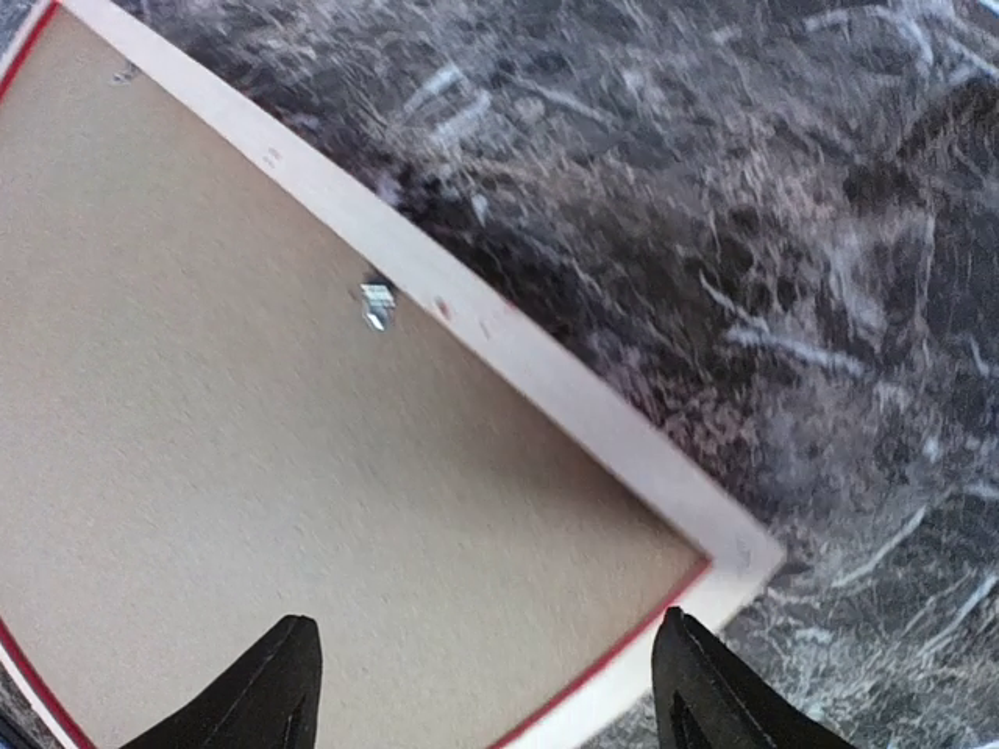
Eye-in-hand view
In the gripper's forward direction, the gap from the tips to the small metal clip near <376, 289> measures 9.6 centimeters.
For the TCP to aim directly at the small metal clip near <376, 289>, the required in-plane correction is 3.4 centimeters to the left and 4.1 centimeters up.
